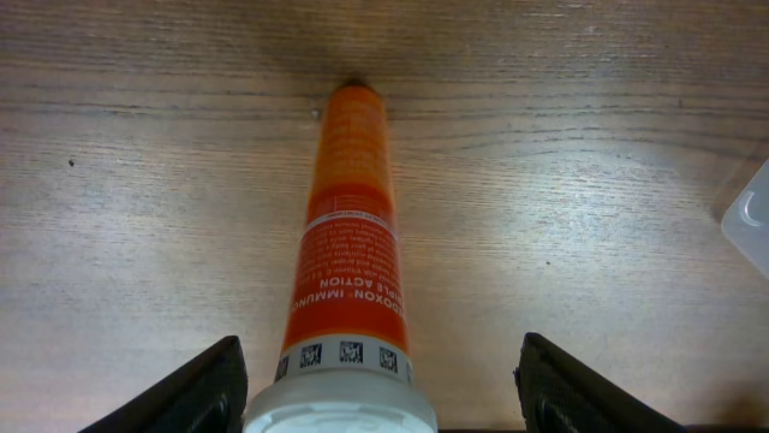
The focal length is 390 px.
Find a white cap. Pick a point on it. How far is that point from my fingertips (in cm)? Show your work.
Where the fingertips would meet: pixel (381, 355), depth ~ 9.5 cm
White cap: pixel (343, 401), depth ~ 6.1 cm
Forward = object depth - fingertip depth = 6.1 - 9.5 = -3.4 cm
Right of the fingertips ~ -0.6 cm
Down from the fingertips ~ -0.5 cm
Total distance = sqrt(forward**2 + right**2 + down**2) = sqrt((-3.4)**2 + (-0.6)**2 + (-0.5)**2) = 3.5 cm
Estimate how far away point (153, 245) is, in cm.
22.2
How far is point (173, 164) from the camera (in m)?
0.189
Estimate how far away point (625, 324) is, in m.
0.284
